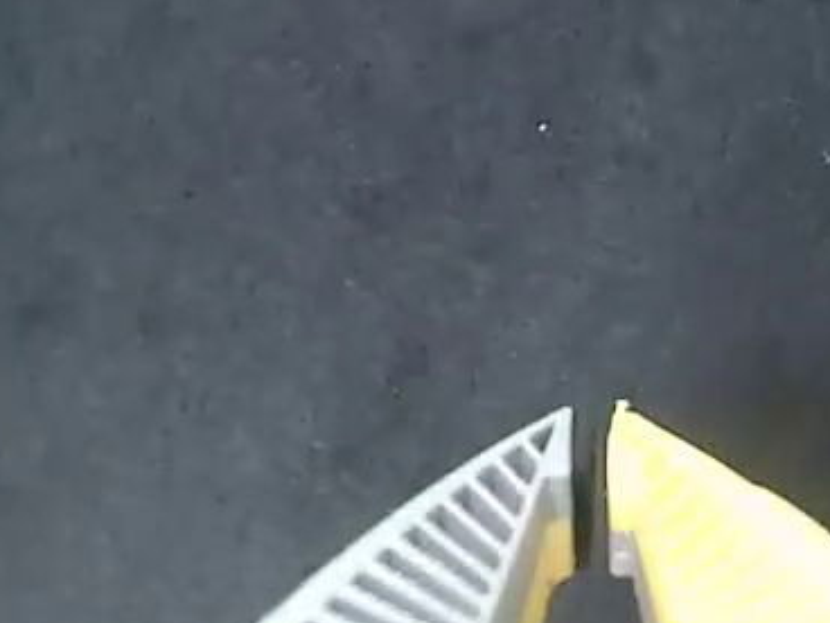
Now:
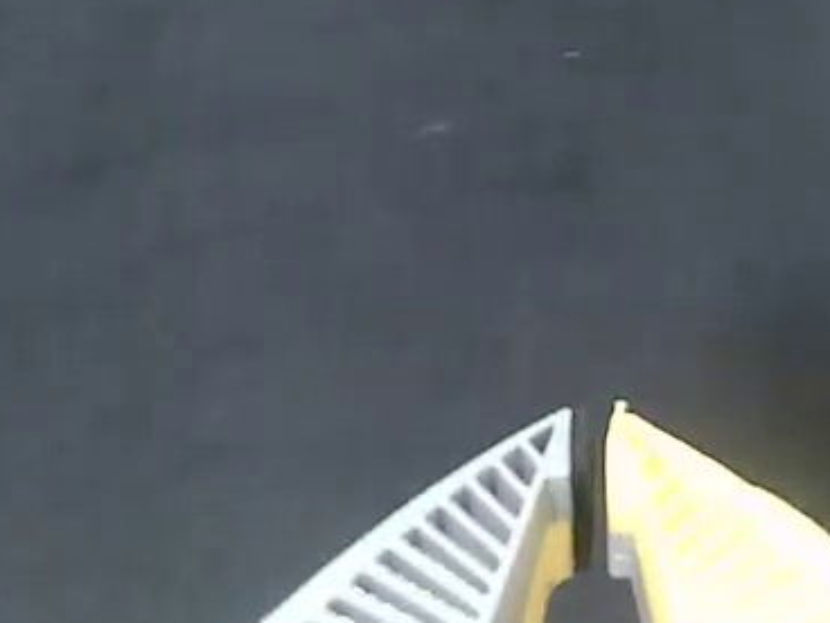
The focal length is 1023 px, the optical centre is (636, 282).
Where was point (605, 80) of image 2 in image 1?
out of view
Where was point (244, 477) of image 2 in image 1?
out of view
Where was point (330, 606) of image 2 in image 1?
on the gripper
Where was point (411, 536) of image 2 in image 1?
on the gripper
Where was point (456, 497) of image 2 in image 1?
on the gripper
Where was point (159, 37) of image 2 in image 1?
out of view
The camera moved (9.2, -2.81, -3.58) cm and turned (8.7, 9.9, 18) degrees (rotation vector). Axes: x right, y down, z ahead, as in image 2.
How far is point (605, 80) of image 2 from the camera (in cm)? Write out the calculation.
Match in image 1: out of view, so can't triangulate
Estimated depth ≈ 22.4 cm
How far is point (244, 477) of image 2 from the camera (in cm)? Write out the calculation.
Match in image 1: out of view, so can't triangulate
Estimated depth ≈ 19.9 cm
